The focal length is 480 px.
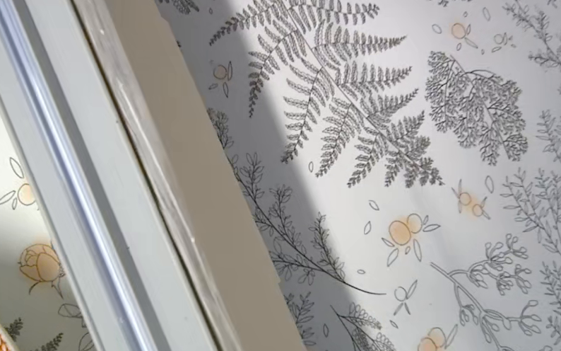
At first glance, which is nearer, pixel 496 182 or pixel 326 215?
pixel 326 215

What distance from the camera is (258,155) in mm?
253

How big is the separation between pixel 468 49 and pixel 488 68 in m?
0.02

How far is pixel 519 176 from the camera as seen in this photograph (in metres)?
0.28

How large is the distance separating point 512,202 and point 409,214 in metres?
0.06

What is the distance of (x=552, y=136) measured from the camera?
0.936 feet

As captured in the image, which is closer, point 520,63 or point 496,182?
point 496,182

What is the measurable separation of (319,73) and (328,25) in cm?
2.9

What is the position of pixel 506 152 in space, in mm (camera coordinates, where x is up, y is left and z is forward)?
(12, -132, 278)

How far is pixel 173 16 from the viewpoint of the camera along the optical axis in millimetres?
264

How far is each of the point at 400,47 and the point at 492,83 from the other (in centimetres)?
5.9

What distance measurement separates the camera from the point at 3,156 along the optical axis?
0.23 meters

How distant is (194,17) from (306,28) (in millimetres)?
63

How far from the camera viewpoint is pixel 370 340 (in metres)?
0.24

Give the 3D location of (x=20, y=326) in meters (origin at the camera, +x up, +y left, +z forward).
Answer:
(-0.065, 0.119, 0.214)

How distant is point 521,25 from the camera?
301 mm

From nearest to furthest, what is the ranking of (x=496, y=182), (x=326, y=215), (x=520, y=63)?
(x=326, y=215) → (x=496, y=182) → (x=520, y=63)

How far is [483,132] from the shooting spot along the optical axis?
0.28 m

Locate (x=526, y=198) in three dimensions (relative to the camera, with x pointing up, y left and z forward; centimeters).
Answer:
(-1.3, -14.2, 27.3)

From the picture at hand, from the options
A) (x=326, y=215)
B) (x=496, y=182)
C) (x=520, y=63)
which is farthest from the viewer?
(x=520, y=63)

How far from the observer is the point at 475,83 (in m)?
0.28

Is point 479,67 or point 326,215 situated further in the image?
point 479,67
